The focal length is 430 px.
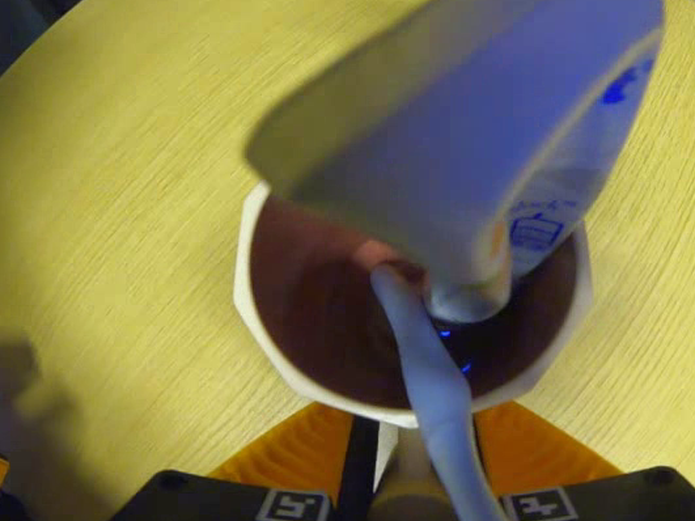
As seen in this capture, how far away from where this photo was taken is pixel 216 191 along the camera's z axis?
0.219m

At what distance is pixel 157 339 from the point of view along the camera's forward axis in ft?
0.681

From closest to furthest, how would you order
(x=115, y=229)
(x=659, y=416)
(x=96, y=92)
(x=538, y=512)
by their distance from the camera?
(x=538, y=512), (x=659, y=416), (x=115, y=229), (x=96, y=92)

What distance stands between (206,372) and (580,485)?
6.90 inches

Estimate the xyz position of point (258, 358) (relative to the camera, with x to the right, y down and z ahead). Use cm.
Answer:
(-4.3, 5.3, 19.4)

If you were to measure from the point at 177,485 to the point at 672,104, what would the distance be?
0.947 feet

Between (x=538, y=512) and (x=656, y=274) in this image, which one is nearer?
(x=538, y=512)

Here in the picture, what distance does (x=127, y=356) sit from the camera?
20.9cm

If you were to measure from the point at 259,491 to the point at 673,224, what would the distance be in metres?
0.211

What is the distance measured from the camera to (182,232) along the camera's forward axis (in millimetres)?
218

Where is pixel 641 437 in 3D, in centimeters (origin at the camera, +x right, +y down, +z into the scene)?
(13.0, 10.1, 14.6)

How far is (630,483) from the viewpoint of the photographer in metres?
0.063

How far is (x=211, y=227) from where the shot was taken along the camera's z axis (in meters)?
0.215

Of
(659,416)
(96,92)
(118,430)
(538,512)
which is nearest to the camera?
(538,512)

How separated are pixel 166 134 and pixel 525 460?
25.9 centimetres

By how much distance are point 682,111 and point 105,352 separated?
369 millimetres

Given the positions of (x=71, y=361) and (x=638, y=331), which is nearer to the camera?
(x=638, y=331)

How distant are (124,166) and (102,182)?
2.1 centimetres

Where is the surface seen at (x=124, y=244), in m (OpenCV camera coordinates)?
(-0.132, -0.006, 0.226)

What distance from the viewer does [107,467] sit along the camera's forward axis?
19.8cm

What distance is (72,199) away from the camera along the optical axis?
24.5 centimetres

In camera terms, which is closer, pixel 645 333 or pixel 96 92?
pixel 645 333

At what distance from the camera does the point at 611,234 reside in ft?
0.559
